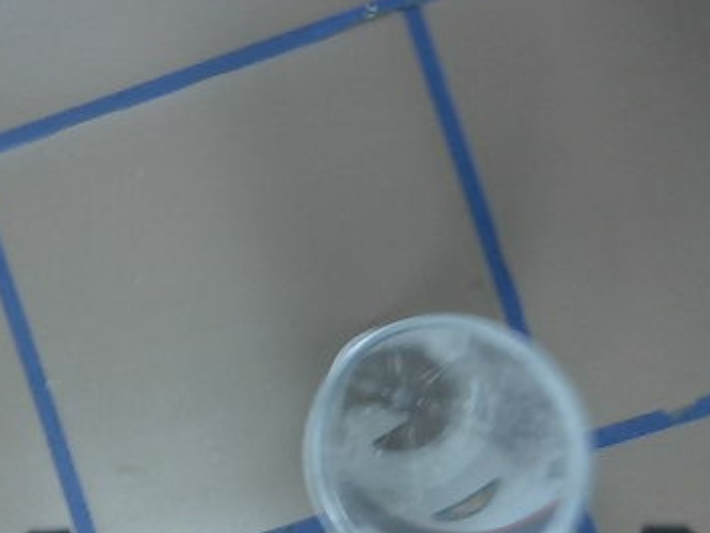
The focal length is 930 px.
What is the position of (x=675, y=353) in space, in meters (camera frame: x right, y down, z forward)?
(0.154, 0.042, 0.460)

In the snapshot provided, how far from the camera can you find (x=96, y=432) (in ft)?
1.517

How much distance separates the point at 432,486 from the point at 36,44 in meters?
0.302

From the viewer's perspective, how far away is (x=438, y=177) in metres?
0.469

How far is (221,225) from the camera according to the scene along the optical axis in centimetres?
46.9

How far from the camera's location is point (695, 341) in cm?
46.0

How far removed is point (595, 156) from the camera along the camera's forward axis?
18.43 inches

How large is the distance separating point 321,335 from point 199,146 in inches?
4.49

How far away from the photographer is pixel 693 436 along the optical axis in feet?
1.498

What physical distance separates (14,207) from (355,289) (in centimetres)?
18.0

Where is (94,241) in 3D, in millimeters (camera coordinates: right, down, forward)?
(-133, -13, 470)

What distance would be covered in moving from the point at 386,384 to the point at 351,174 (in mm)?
107

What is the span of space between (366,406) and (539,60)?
190 millimetres

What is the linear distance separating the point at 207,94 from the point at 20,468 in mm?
214

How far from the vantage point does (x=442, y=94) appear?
472 millimetres

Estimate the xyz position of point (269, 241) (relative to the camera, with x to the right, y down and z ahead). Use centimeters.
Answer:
(-4.3, -1.2, 46.8)

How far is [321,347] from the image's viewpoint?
0.464m

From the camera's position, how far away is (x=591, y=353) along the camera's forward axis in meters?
0.461
